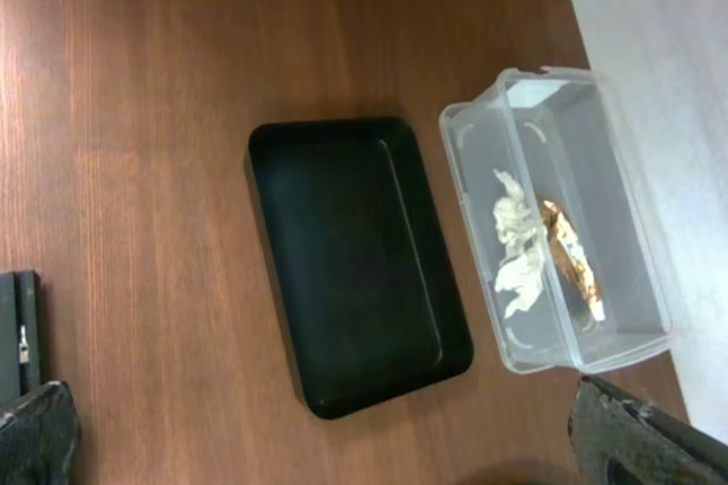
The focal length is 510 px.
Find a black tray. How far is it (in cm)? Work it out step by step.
Pixel: (375, 327)
Endpoints: (319, 123), (393, 396)
Span in pixels = sqrt((393 - 319)^2 + (396 - 123)^2) = 283 px
Physical span: about 28.0 cm
Depth = focal length * physical span / span in pixels = 510 * 28.0 / 283 = 50.5 cm
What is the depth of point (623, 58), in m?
0.720
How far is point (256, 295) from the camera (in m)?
0.466
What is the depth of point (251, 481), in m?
0.426
